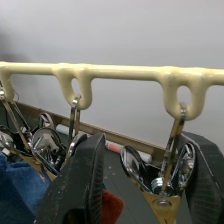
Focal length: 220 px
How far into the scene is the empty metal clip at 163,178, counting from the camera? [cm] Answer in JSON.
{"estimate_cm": 9.1}
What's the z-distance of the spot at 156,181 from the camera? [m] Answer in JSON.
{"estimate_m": 0.094}
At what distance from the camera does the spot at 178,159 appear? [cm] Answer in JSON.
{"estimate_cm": 8.9}
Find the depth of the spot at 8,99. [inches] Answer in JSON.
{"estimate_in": 5.0}
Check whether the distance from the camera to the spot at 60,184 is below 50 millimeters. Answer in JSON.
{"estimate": false}
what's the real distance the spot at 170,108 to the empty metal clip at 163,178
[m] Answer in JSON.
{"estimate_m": 0.029}
